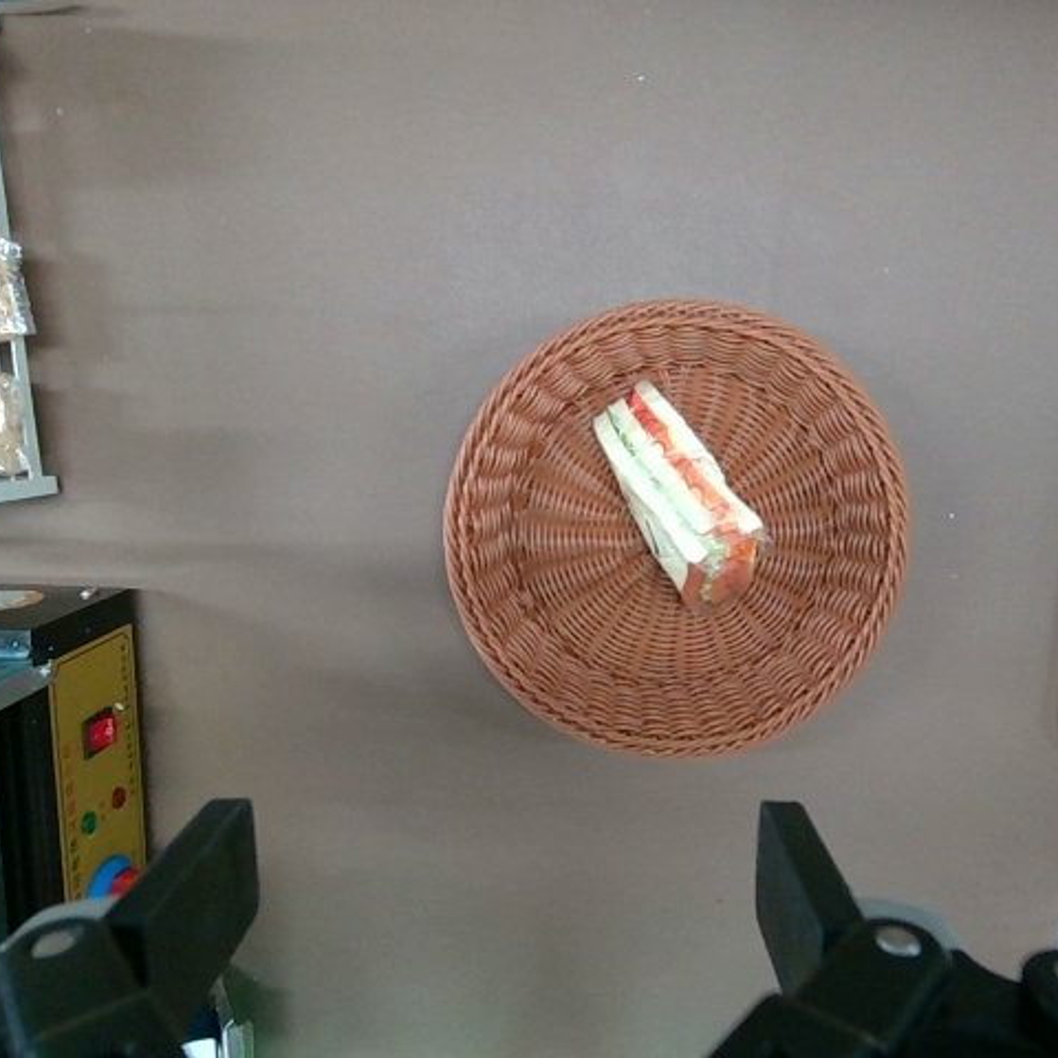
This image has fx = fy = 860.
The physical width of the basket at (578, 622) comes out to 29.5 centimetres.
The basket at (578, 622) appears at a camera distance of 58.7 centimetres.
